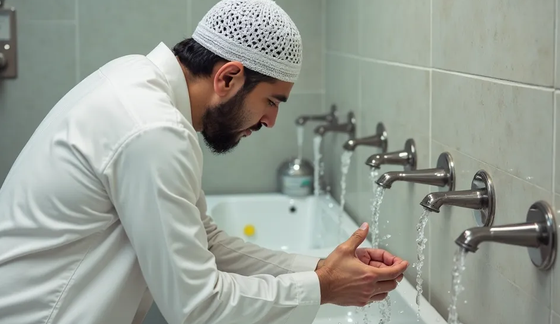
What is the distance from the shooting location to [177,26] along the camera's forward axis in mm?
2694

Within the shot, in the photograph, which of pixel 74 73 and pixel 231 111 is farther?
pixel 74 73

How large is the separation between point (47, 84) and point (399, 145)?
5.09ft

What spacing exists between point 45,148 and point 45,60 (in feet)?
5.08

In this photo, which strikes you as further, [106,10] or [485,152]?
[106,10]

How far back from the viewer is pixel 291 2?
8.97 feet

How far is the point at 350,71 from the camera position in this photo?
91.0 inches

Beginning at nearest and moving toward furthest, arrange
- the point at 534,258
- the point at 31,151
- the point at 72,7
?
1. the point at 534,258
2. the point at 31,151
3. the point at 72,7

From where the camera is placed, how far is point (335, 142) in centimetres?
257

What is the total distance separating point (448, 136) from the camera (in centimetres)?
141

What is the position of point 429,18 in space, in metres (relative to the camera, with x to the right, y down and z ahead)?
(0.33, -0.32, 1.51)

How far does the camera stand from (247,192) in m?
2.82

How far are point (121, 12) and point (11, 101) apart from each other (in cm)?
55

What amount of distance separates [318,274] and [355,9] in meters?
1.17

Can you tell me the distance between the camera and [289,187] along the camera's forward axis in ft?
8.79

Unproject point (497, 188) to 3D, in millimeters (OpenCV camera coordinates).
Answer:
(376, 45, 1179)

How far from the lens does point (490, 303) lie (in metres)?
1.22

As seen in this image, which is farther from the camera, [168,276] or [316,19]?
[316,19]

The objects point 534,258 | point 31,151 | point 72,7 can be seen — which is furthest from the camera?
point 72,7

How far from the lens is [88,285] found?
1.25 meters

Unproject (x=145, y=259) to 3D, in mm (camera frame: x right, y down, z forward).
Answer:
(-234, 169, 1185)

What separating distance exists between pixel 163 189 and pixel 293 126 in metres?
1.69
